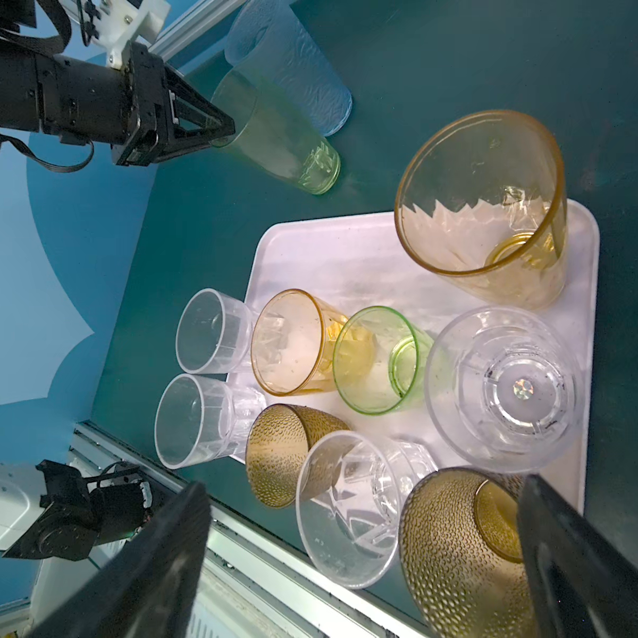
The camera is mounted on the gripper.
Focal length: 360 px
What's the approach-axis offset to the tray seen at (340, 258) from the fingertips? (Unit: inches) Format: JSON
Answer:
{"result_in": 12.6}
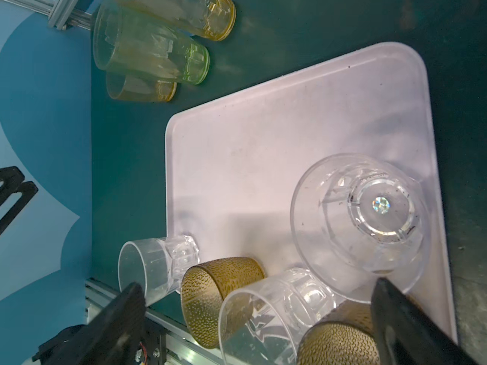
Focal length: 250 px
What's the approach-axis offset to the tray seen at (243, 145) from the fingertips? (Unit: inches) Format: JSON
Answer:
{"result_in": 9.5}
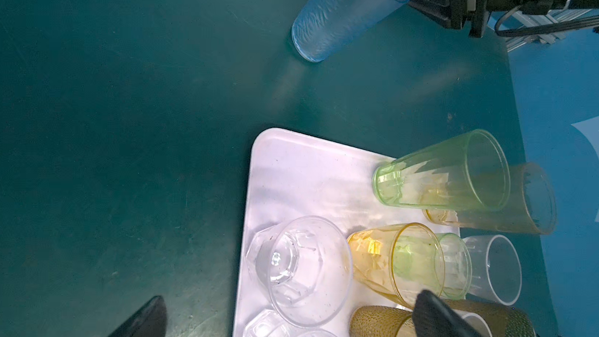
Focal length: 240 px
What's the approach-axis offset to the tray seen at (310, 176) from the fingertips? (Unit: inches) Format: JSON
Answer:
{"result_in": 8.6}
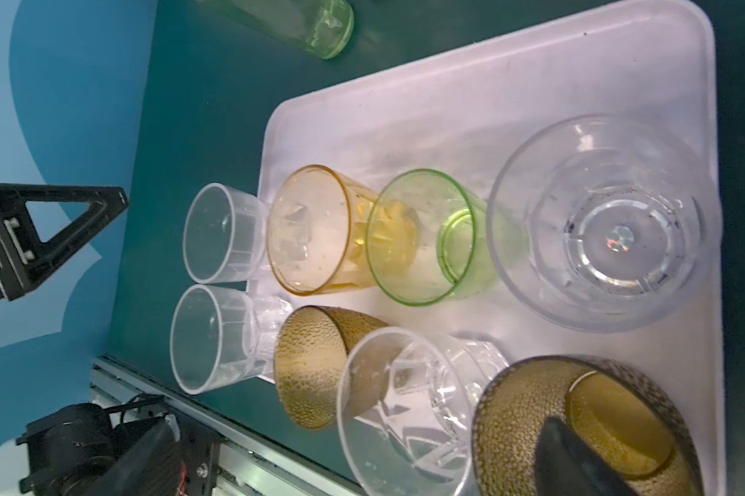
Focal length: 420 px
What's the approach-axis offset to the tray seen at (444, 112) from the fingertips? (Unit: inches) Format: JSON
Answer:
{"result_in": 10.3}
